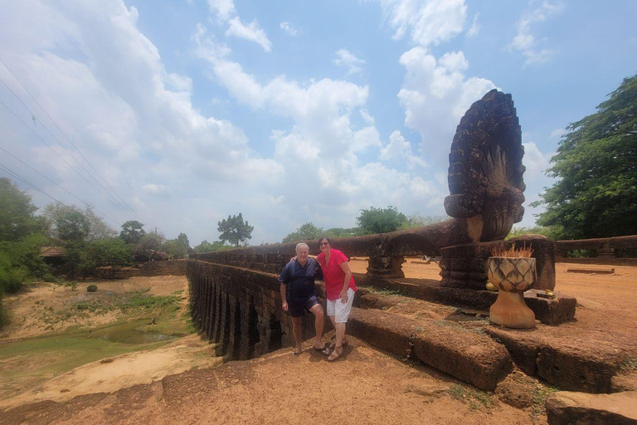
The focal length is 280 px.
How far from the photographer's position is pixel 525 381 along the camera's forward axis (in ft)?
6.64

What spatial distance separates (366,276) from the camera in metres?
5.25

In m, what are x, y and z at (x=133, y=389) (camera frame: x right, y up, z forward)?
(-1.74, -1.67, 2.62)

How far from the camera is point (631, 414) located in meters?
1.23

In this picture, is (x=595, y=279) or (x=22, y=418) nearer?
(x=22, y=418)

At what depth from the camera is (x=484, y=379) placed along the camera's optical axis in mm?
2008

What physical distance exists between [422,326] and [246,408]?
175cm

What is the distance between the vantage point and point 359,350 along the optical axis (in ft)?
9.99

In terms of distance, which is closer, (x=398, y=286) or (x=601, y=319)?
(x=601, y=319)

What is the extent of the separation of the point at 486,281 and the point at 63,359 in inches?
659

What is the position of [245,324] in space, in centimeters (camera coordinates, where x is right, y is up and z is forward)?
(-234, -362, 900)

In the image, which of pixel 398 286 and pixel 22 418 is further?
pixel 398 286

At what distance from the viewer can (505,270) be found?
7.94 feet

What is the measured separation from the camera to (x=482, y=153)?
3.67 m

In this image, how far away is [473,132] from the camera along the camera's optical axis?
3.77 m

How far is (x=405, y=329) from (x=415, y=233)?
1780mm

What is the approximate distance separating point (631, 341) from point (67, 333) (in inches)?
948

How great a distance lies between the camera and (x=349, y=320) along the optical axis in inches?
139

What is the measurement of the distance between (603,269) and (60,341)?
918 inches

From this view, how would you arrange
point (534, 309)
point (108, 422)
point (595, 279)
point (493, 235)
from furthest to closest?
1. point (595, 279)
2. point (493, 235)
3. point (534, 309)
4. point (108, 422)

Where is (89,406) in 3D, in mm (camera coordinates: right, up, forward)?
(-1977, -1670, 2406)

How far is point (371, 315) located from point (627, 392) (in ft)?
7.12

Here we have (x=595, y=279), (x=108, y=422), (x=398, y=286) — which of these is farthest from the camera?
(x=595, y=279)
